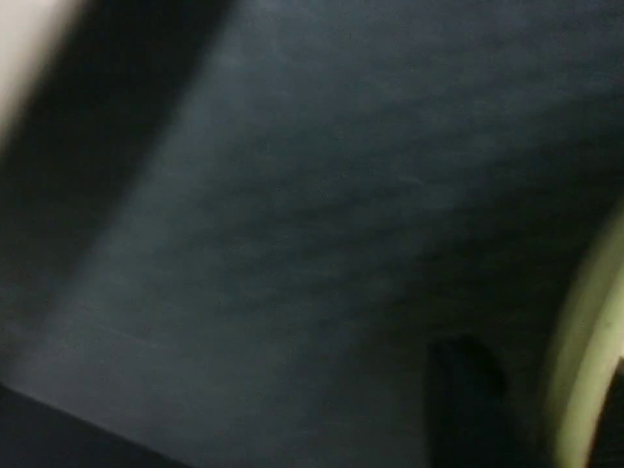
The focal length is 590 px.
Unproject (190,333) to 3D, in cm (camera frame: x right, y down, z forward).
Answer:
(-3.2, 2.6, 15.5)

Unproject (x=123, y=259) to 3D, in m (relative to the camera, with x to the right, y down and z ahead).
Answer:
(-0.048, 0.006, 0.147)

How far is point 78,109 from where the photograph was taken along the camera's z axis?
13.6 centimetres

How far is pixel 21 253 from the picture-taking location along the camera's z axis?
14.2 centimetres

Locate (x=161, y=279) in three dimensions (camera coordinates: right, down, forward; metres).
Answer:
(-0.039, 0.012, 0.150)

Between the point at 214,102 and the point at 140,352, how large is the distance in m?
0.068

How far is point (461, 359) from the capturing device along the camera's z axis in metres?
0.106

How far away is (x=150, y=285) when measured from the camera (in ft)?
0.491

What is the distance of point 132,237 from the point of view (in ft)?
0.479

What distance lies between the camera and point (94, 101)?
13.6cm

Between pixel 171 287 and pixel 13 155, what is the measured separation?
0.049m

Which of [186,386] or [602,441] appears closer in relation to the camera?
[602,441]

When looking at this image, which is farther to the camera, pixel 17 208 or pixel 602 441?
pixel 17 208

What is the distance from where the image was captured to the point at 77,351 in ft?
0.492

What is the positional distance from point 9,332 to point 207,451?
0.062m

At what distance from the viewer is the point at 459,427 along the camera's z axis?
85 millimetres

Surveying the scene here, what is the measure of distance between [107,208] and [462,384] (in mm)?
93

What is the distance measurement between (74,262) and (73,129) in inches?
1.30

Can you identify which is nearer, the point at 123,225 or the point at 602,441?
the point at 602,441

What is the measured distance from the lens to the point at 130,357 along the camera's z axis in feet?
0.502

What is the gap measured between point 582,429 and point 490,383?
15 mm
